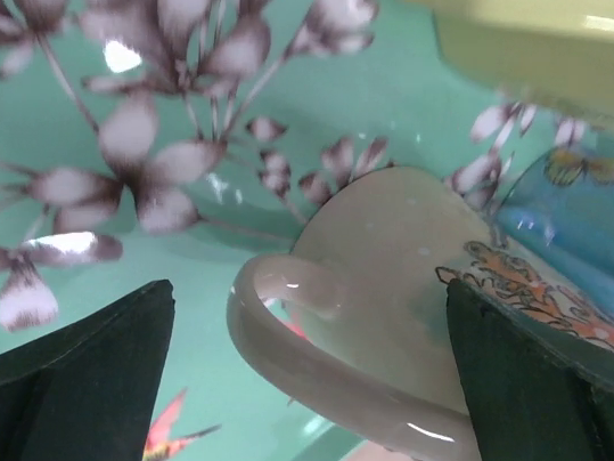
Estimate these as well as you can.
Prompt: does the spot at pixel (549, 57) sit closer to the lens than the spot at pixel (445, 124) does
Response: yes

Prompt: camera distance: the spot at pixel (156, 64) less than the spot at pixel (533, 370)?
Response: no

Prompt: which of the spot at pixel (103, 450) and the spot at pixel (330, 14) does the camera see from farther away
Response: spot at pixel (330, 14)

